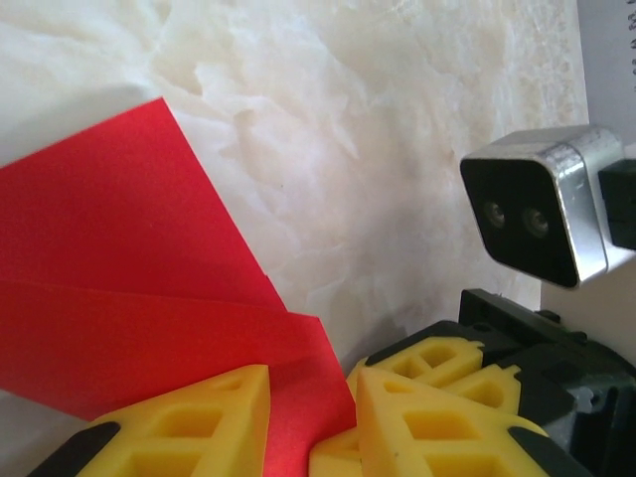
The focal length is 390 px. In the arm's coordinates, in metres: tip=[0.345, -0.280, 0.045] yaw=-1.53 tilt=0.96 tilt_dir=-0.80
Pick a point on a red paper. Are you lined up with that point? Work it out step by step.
Red paper: at (86, 353)
Going straight down, the gripper lands at: (292, 379)
Offset right in the picture ≈ -0.045 m
Offset up in the picture ≈ 0.010 m
Picture right, in the arm's axes = (cos(yaw), sin(yaw)) = (cos(-1.53), sin(-1.53)) = (0.041, -0.999)
Picture up, in the arm's axes = (-sin(yaw), cos(yaw)) = (0.999, 0.041)
Move = offset right × picture right + offset up × picture up = -0.045 × (0.041, -0.999) + 0.010 × (0.999, 0.041) = (0.008, 0.045) m
New position = tip + move = (0.345, -0.280) + (0.008, 0.045) = (0.353, -0.235) m
Length of the move = √(0.008² + 0.045²) = 0.046 m
Lined up (within 0.02 m)? 0.046 ≥ 0.02, so no
